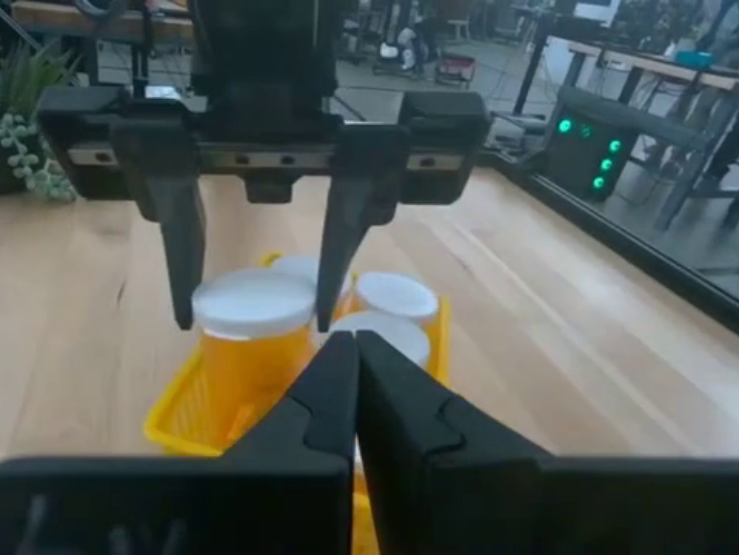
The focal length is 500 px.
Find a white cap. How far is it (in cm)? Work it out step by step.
Pixel: (253, 306)
Opposite edges: (194, 309), (314, 298)
Apparent span = √((314 - 194)² + (309 - 298)²) = 121 px
Physical span ≈ 4.6 cm
Depth = focal length · physical span / apparent span = 500 · 4.6 / 121 = 19.0 cm
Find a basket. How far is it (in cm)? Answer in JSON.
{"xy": [180, 423], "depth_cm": 20.1}
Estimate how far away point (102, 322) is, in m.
0.317
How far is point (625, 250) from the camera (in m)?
0.518
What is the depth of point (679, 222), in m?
3.264
